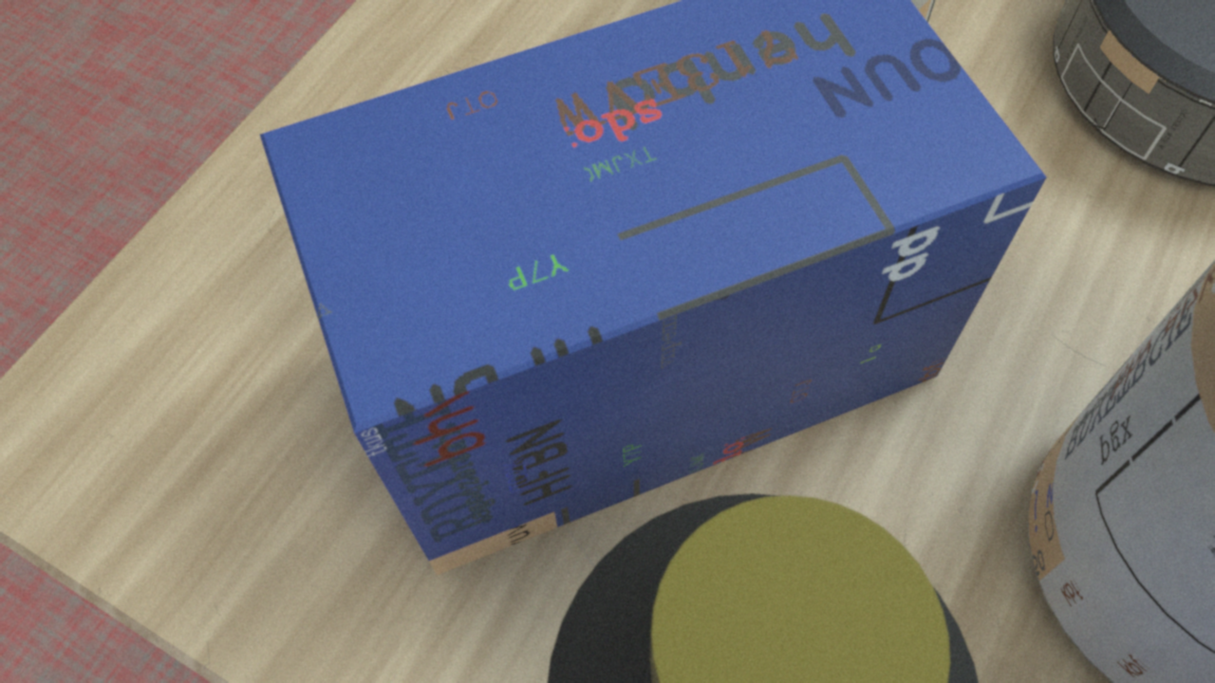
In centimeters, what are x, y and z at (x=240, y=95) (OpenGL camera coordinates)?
(-41.2, 27.6, -118.4)

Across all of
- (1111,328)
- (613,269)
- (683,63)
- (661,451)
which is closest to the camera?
(613,269)

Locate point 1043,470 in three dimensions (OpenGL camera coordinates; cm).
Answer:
(9.4, -2.8, -22.7)

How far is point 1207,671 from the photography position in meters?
0.18

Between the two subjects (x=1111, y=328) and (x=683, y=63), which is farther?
(x=1111, y=328)

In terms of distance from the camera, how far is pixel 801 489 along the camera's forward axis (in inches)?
9.36

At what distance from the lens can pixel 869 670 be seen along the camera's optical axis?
0.10 metres

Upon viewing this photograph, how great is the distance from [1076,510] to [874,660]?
0.11 meters

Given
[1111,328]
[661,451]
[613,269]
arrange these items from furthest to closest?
[1111,328] → [661,451] → [613,269]

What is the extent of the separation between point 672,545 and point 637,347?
4.7 cm

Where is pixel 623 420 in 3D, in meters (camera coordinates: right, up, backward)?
(0.003, -0.015, -0.199)

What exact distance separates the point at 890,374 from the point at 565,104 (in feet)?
0.32

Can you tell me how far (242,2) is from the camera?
4.115 feet

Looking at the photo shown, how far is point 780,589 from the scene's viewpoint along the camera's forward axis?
0.359ft

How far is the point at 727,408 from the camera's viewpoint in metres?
0.21

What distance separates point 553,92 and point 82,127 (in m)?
1.15

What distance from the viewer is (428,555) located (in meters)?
0.22

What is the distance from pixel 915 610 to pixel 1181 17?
0.696 ft

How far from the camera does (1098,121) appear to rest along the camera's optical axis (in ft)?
0.91

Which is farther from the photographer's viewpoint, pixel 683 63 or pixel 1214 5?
pixel 1214 5

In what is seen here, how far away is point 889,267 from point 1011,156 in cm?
2.8

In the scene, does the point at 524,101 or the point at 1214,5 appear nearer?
the point at 524,101

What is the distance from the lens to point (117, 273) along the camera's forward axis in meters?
0.27
